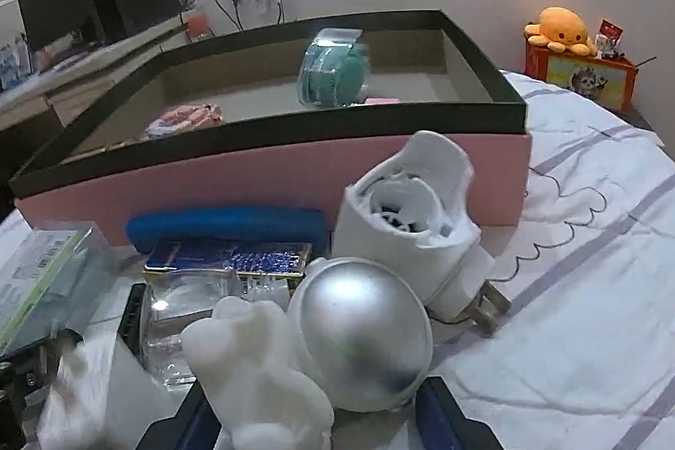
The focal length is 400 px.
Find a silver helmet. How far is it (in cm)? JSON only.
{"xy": [317, 359], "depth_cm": 9.5}
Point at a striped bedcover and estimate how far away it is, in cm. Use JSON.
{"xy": [616, 332], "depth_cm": 11.9}
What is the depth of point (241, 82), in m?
0.349
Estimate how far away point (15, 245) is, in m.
0.239
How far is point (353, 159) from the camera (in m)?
0.156
